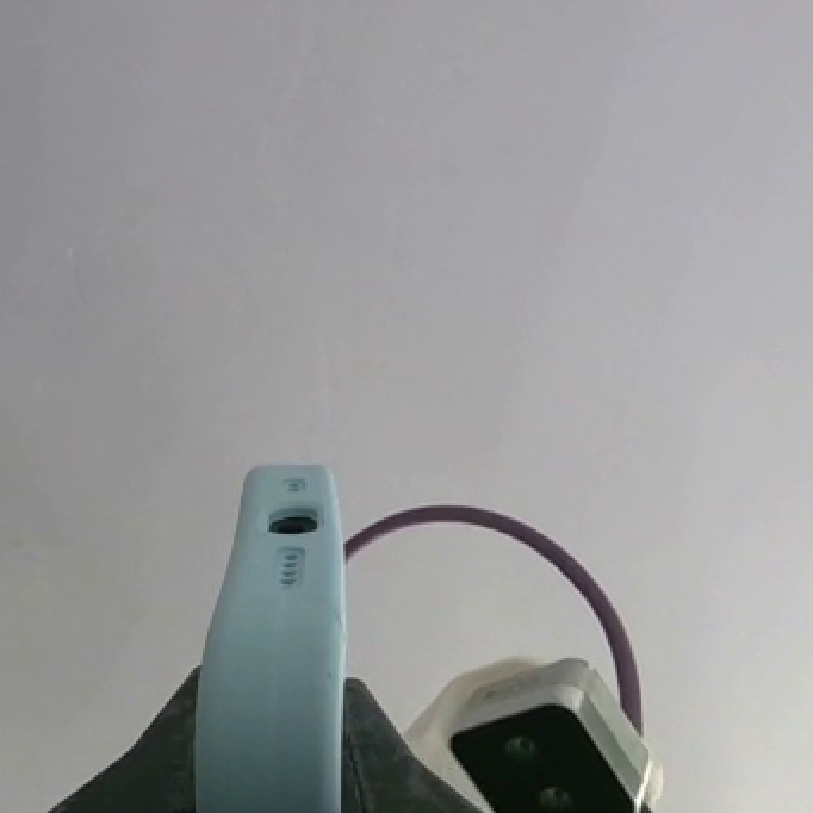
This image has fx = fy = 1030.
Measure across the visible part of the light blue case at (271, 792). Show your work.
True span ≈ 1.2 cm
Opposite edges: (196, 791), (339, 793)
Span in the image = √((339 - 196)² + (793 - 791)²) = 143 px
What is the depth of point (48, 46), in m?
0.742
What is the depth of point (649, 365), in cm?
82.2
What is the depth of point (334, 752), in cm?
9.3
